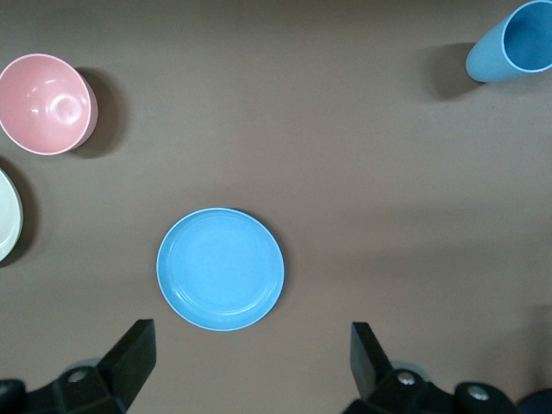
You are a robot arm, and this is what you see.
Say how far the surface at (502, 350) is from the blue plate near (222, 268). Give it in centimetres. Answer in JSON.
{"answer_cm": 48.2}

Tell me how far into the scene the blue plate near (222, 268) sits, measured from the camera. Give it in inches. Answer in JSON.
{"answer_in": 21.2}

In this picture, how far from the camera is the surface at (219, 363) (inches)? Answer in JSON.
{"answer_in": 22.3}

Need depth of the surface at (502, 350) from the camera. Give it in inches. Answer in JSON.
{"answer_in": 21.5}

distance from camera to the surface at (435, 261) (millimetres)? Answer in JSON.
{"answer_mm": 528}

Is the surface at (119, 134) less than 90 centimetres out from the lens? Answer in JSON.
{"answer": true}

